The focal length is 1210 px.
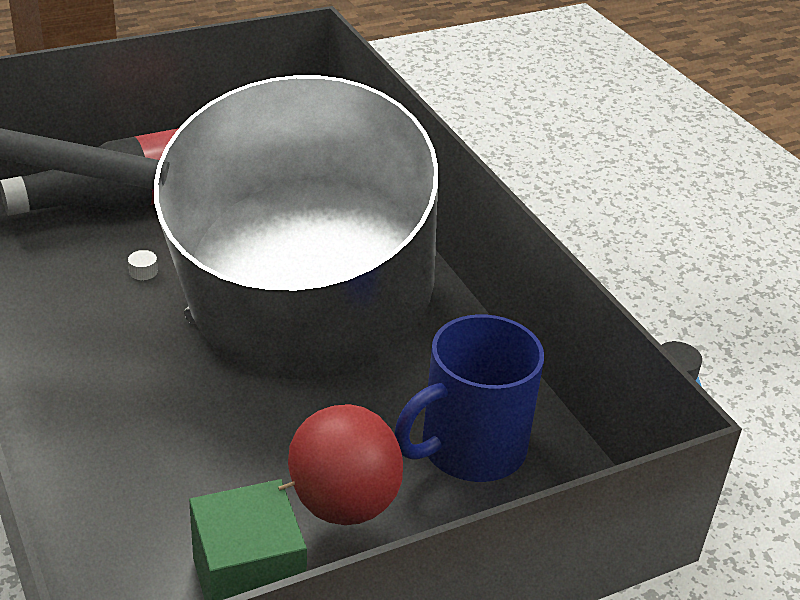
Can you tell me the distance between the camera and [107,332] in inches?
36.31

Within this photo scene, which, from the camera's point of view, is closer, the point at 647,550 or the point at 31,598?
the point at 31,598

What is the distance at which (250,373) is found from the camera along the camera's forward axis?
896 mm

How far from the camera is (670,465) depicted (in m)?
0.70

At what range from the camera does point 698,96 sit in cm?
128.1

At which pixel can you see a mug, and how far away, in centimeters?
(472, 412), 78.6 centimeters

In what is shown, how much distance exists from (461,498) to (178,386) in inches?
8.85

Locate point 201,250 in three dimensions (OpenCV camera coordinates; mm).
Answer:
(-157, -39, 956)

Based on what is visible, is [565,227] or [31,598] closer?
[31,598]

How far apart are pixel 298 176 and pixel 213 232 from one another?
0.278 feet

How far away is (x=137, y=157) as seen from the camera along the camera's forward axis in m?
0.86

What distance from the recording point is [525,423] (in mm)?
809

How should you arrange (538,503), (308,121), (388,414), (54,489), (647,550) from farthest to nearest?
(308,121)
(388,414)
(54,489)
(647,550)
(538,503)

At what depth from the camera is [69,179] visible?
3.299 ft

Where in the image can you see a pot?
[287, 219]

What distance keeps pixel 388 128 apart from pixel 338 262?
0.367ft

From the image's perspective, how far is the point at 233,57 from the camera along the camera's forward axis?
110.3cm

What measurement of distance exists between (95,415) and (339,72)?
43.7cm

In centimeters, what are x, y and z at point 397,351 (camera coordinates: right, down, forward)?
(-0.2, 3.9, 92.6)
